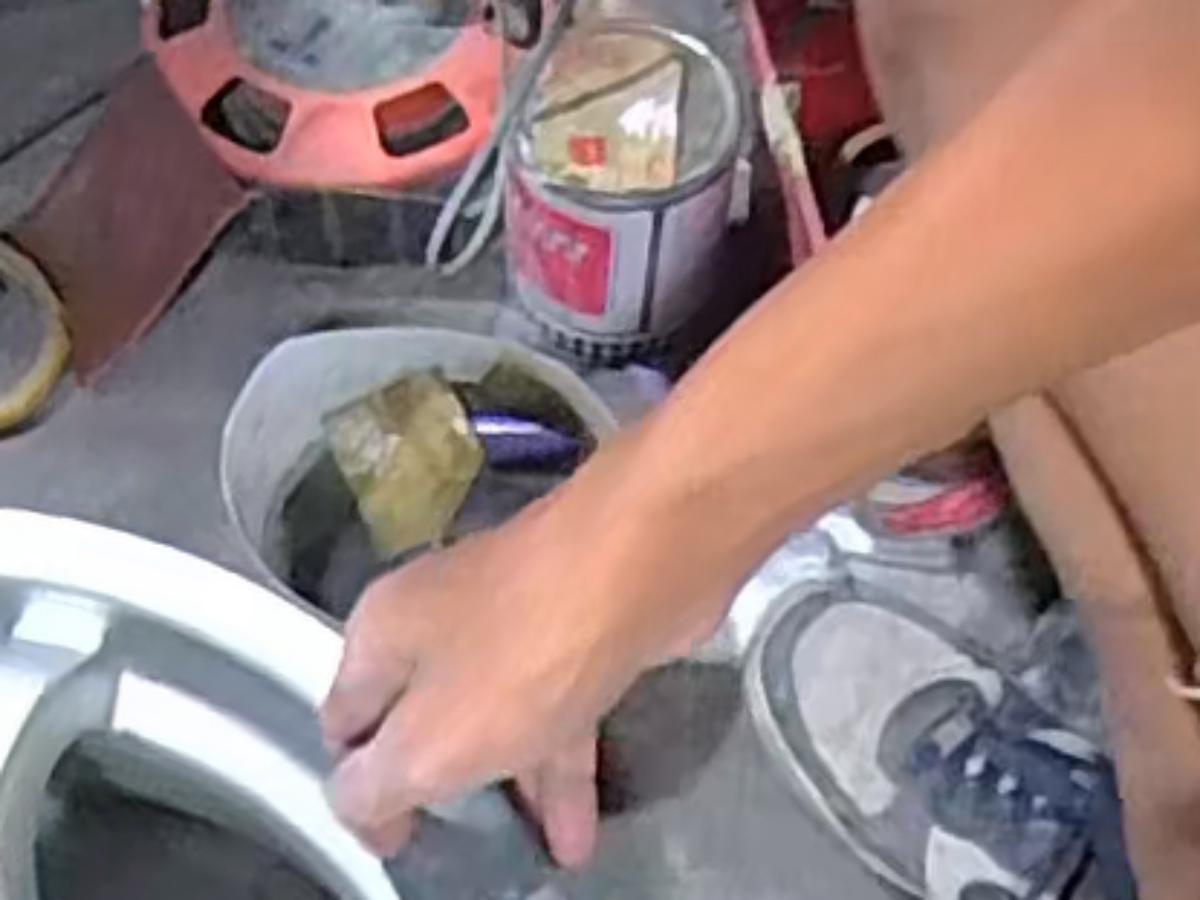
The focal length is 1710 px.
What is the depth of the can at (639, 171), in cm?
78.0
